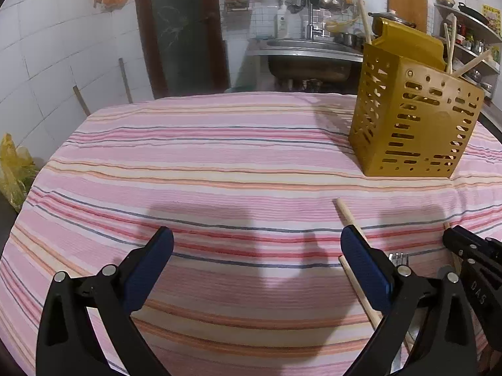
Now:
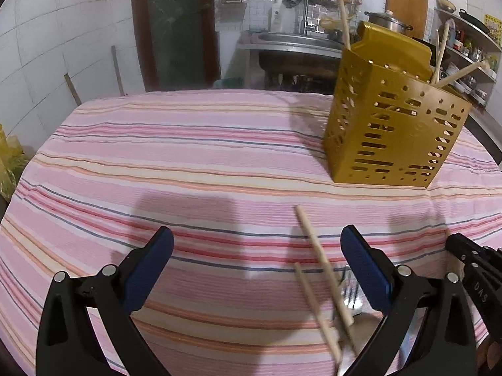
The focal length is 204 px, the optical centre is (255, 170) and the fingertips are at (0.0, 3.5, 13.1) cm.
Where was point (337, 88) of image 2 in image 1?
[361, 83]
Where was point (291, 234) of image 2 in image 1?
[327, 228]
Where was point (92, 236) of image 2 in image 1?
[114, 242]
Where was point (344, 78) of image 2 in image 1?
[368, 73]
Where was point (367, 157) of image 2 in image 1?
[397, 149]
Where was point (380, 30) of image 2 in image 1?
[396, 26]
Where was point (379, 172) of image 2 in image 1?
[408, 163]
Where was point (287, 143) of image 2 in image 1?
[315, 140]
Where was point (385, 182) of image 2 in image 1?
[413, 173]
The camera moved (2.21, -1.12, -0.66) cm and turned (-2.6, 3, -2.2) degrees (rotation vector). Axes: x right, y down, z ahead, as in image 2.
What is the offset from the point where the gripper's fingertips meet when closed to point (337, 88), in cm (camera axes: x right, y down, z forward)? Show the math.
In image 1: (361, 83)
Lens distortion: too large to triangulate
Depth ≈ 20.1 cm
Right of the camera ≈ 9.1 cm
Down from the camera ≈ -9.2 cm
From the fingertips = (right, down, depth) − fingertips = (9.1, -9.2, 20.1) − (0.0, 3.5, 13.1) = (9.1, -12.7, 7.0) cm
Would closing now pinch that exact spot? no
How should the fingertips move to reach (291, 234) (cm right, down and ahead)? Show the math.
In image 1: (327, 228)
Lens distortion: too large to triangulate
Depth ≈ 16.4 cm
Right of the camera ≈ 3.0 cm
Down from the camera ≈ 5.3 cm
From the fingertips = (right, down, depth) − fingertips = (3.0, 5.3, 16.4) − (0.0, 3.5, 13.1) = (3.0, 1.8, 3.3) cm
Would closing now pinch that exact spot? no
